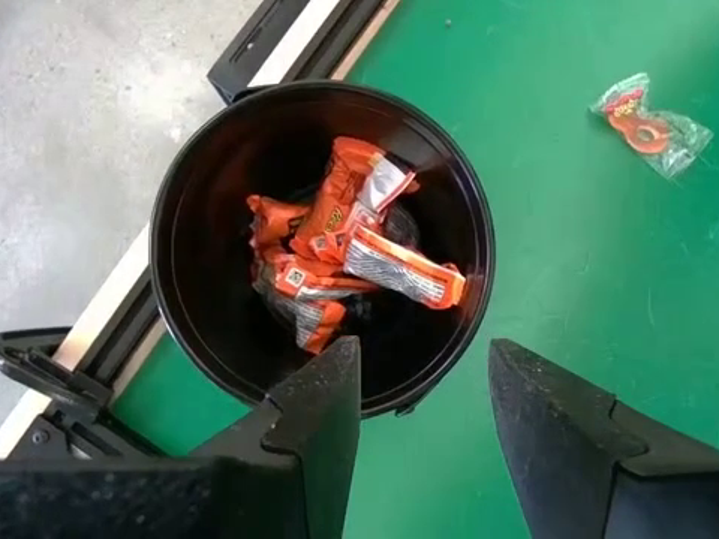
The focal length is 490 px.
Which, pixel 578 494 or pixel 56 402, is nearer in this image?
pixel 578 494

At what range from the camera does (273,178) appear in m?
0.284

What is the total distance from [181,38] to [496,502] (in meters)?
1.216

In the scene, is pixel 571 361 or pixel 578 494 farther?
pixel 571 361

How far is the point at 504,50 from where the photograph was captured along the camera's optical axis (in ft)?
1.076

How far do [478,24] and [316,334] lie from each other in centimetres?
23.7

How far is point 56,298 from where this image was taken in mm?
1149

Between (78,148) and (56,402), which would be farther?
(78,148)

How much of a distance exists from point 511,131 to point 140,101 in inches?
42.67

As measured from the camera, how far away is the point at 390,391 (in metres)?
0.214

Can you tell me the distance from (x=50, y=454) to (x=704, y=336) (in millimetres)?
431

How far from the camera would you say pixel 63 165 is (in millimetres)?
1162

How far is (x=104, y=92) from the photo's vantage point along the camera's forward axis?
3.827ft

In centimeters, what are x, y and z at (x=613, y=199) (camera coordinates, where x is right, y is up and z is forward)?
(17.4, 4.8, 32.2)

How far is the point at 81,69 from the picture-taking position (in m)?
1.170

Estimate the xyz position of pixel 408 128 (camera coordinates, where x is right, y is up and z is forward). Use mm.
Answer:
(22, 64, 219)

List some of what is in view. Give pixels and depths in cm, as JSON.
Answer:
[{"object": "black cup", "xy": [199, 223], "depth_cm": 24.3}]

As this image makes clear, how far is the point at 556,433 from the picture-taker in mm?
72
